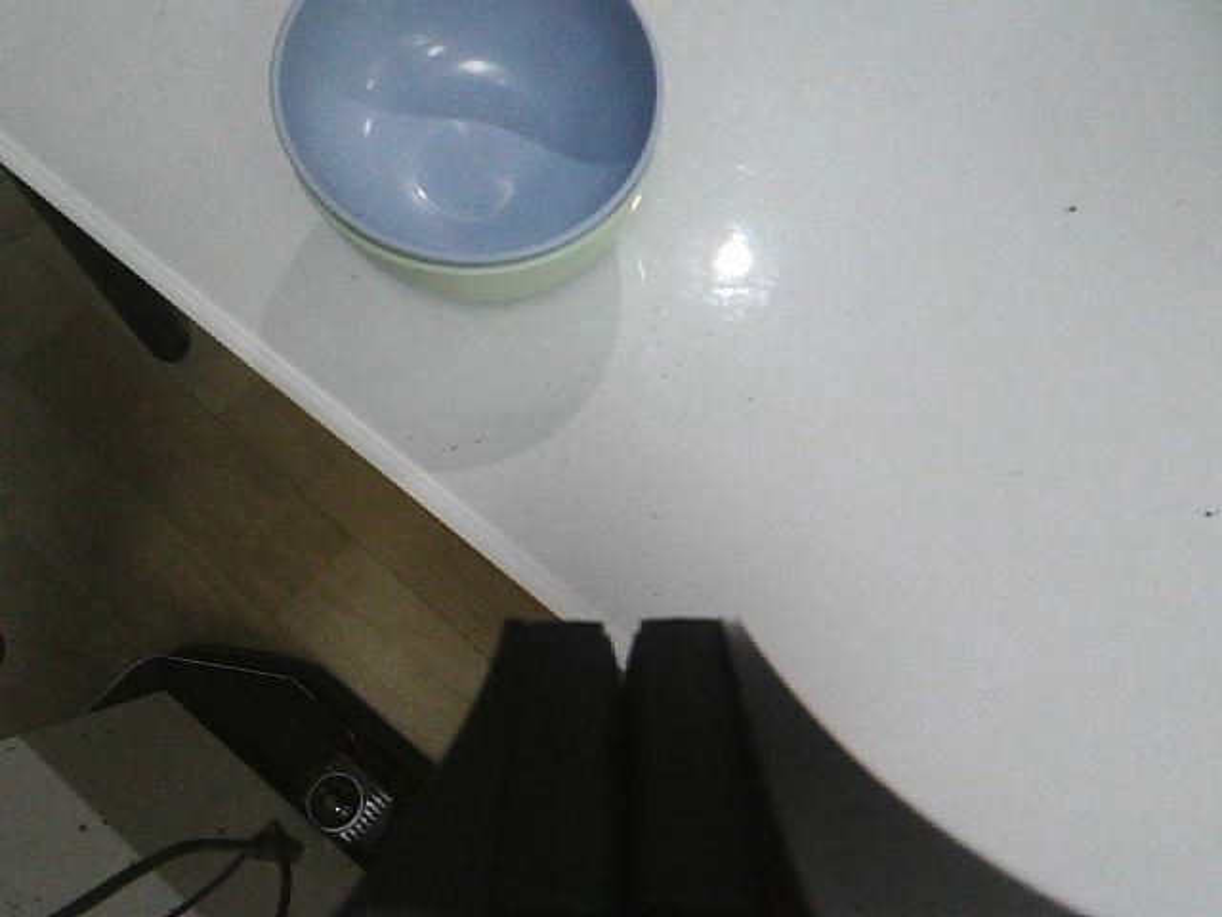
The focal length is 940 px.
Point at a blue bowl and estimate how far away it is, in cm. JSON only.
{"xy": [468, 132], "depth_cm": 38.7}
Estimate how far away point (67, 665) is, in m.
1.08
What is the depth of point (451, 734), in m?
1.06
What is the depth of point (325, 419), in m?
0.36
